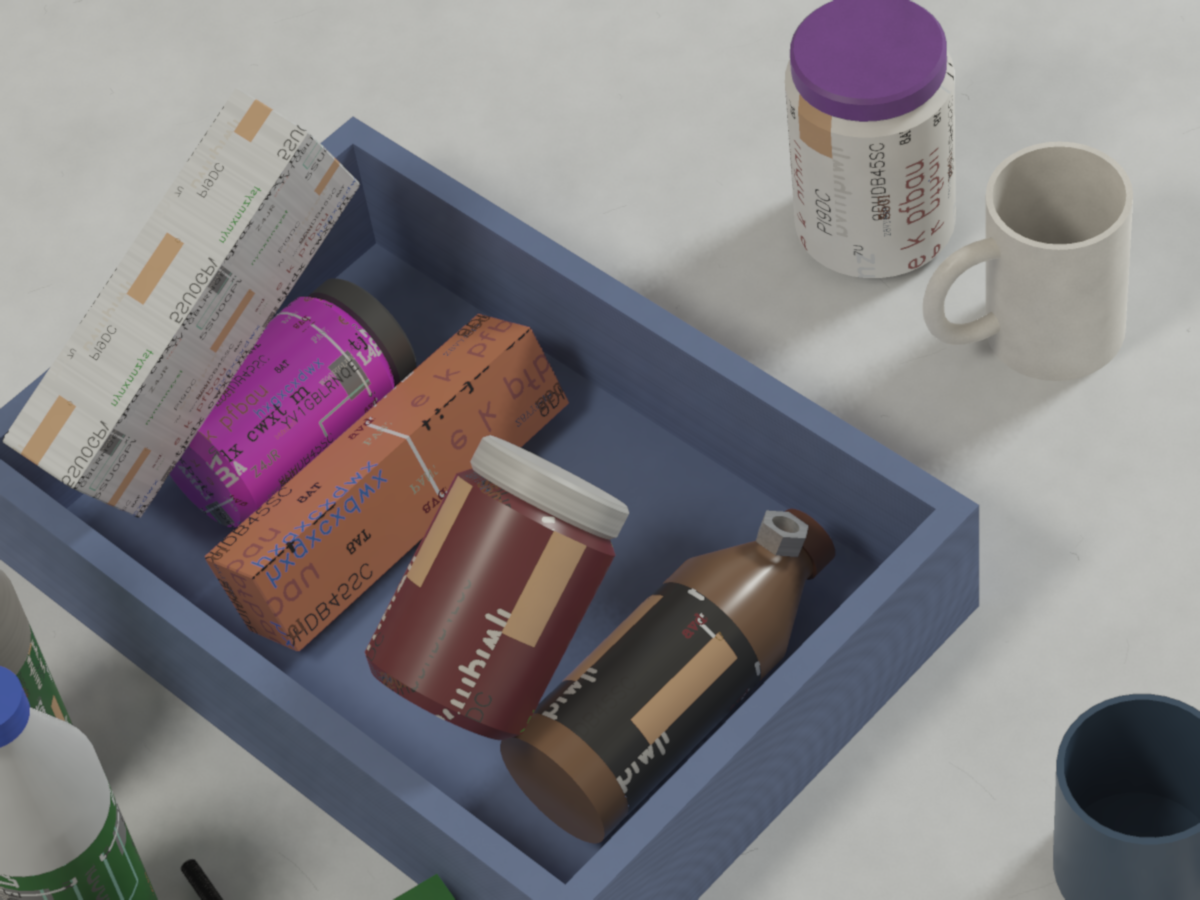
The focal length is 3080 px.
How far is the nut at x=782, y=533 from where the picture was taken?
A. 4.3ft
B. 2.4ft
A
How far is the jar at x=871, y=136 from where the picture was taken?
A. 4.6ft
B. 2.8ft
A
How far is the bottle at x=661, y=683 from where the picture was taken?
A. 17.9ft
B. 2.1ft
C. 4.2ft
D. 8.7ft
C
